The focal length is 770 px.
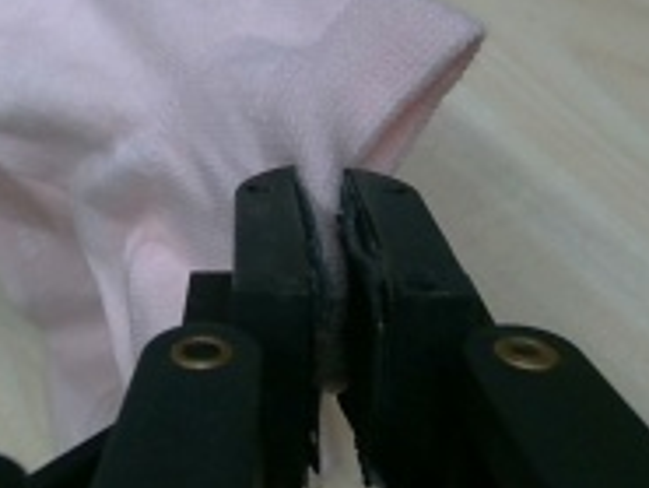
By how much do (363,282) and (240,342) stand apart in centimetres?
1.9

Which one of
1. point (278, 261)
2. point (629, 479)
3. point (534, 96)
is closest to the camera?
point (629, 479)

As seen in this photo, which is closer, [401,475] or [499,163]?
[401,475]

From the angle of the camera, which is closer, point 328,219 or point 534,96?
point 328,219

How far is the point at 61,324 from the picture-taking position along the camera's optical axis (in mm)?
200

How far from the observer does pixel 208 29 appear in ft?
0.329

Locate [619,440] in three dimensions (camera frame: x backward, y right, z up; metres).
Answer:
(-0.061, 0.022, -0.015)

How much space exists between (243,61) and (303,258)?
0.105 ft

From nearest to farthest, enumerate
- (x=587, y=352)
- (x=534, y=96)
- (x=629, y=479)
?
(x=629, y=479)
(x=587, y=352)
(x=534, y=96)

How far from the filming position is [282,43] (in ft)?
0.321

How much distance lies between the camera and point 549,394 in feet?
0.219

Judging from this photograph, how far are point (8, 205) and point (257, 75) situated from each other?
0.121 metres

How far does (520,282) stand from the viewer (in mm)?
204

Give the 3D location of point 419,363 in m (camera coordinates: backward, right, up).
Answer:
(-0.076, 0.009, -0.011)

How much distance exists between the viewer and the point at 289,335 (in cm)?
7.5

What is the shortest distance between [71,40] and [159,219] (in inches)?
1.22

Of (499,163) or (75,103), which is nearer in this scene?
(75,103)

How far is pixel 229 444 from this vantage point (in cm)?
5.9

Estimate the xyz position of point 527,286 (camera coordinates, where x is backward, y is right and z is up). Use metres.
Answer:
(-0.204, 0.052, -0.010)

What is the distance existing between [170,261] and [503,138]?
13.6cm

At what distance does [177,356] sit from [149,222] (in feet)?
0.139

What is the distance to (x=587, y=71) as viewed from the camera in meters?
0.223

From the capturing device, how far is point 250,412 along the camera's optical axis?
0.062 meters
